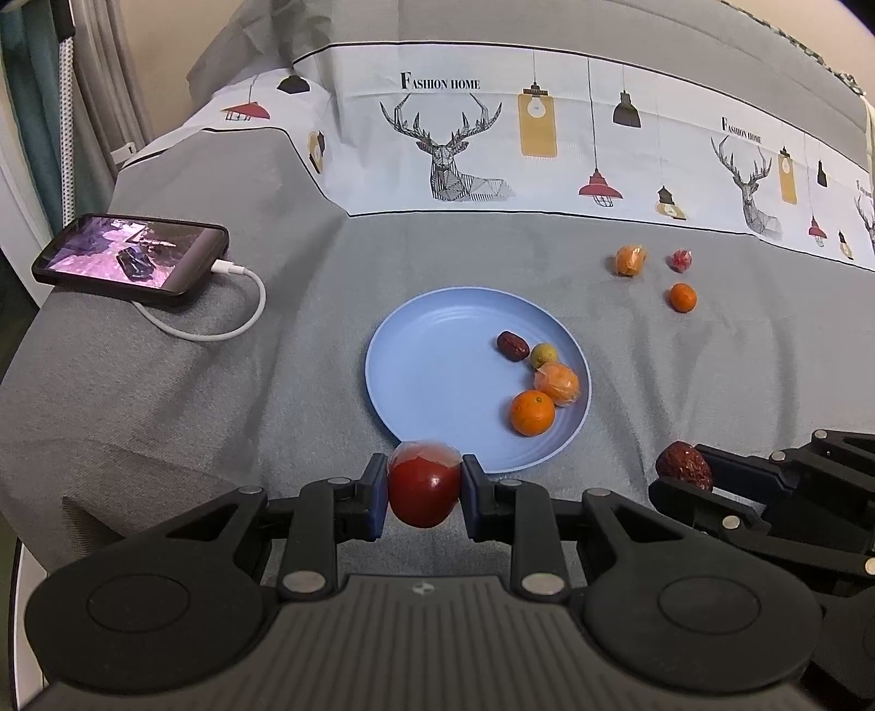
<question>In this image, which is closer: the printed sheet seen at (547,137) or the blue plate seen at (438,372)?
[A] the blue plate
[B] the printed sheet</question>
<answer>[A]</answer>
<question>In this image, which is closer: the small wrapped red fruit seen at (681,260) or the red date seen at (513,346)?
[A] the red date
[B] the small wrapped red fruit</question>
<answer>[A]</answer>
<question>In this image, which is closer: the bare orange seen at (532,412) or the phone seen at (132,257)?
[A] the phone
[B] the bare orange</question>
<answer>[A]</answer>
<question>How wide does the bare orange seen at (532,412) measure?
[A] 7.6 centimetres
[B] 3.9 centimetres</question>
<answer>[B]</answer>
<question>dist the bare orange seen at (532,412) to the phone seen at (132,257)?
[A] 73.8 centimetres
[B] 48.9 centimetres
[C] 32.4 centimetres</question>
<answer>[C]</answer>
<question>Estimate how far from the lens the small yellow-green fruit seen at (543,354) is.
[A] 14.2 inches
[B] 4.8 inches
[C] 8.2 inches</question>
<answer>[A]</answer>
